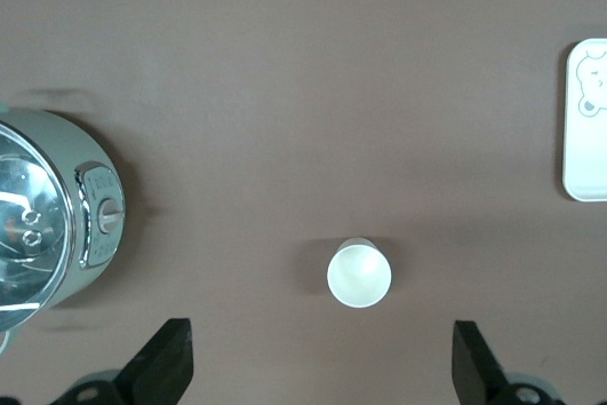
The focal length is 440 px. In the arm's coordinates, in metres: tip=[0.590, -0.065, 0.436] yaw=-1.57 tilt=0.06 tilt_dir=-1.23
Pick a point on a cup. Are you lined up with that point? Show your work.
Cup: at (360, 274)
Spot straight below the gripper: (324, 200)
Offset right in the picture ≈ 0.042 m
Offset up in the picture ≈ -0.083 m
Picture right, in the arm's axes = (cos(yaw), sin(yaw)) = (cos(-1.57), sin(-1.57)) = (0.001, -1.000)
Picture up, in the arm's axes = (-sin(yaw), cos(yaw)) = (1.000, 0.001)
Move = offset right * picture right + offset up * picture up = 0.042 * (0.001, -1.000) + (-0.083) * (1.000, 0.001) = (-0.083, -0.042) m
Target = tip + move = (0.590, -0.065) + (-0.083, -0.042) = (0.507, -0.107) m
Distance to move = sqrt((-0.083)^2 + (-0.042)^2) = 0.093 m
Lined up (within 0.02 m)? 0.093 >= 0.02, so no
